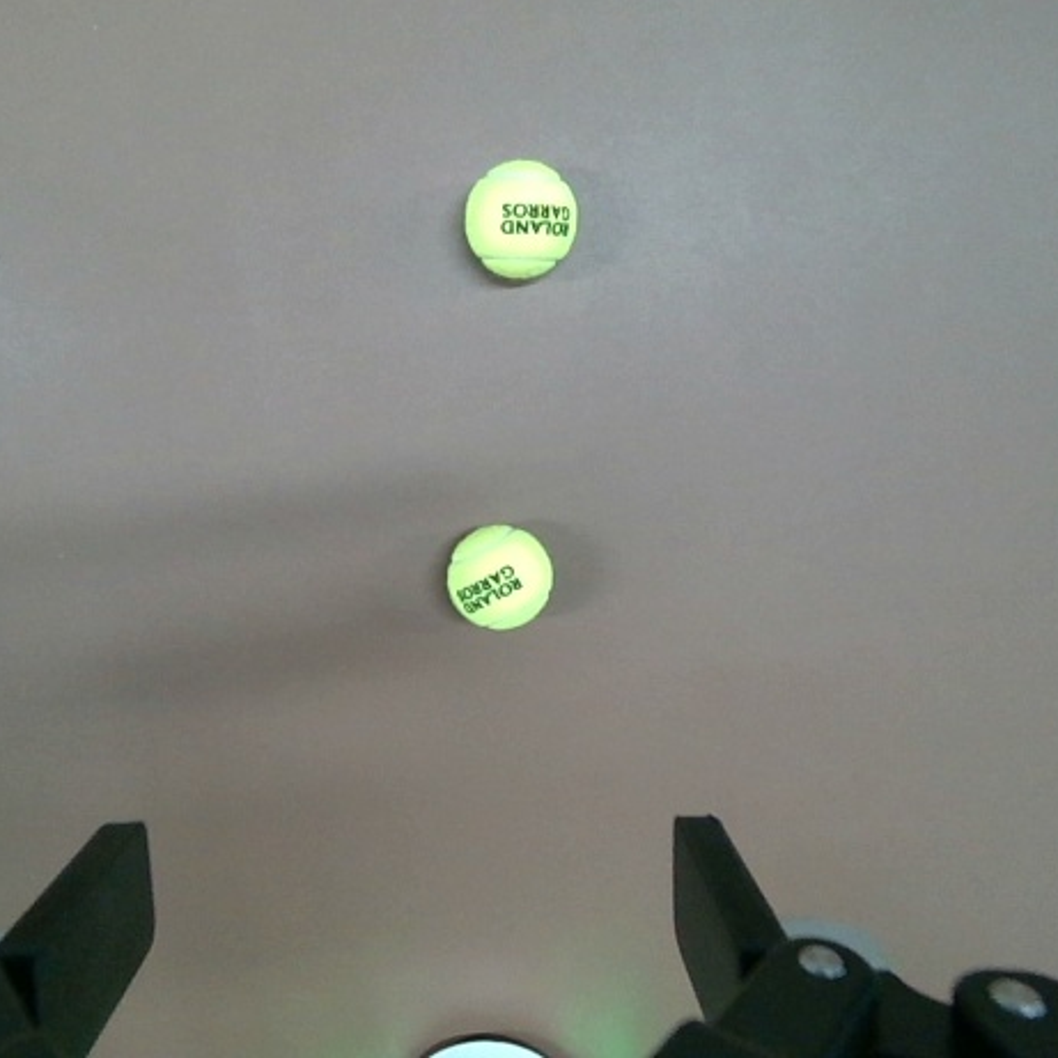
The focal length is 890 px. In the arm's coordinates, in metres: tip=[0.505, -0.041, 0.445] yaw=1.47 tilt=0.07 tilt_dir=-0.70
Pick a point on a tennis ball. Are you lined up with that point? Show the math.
Tennis ball: at (519, 207)
Spot straight below the gripper: (476, 482)
Gap right in the image: about 0.029 m
Gap up in the image: about 0.169 m
Image right, in the arm's axes = (cos(yaw), sin(yaw)) = (cos(1.47), sin(1.47)) = (0.101, 0.995)
Image up, in the arm's axes = (-sin(yaw), cos(yaw)) = (-0.995, 0.101)
Move = gap right * image right + gap up * image up = 0.029 * (0.101, 0.995) + 0.169 * (-0.995, 0.101) = (-0.165, 0.046) m
Goal = tip + move = (0.505, -0.041) + (-0.165, 0.046) = (0.340, 0.005) m
Distance to move = sqrt((-0.165)^2 + 0.046^2) = 0.171 m
Lined up (within 0.02 m)? 0.171 >= 0.02, so no
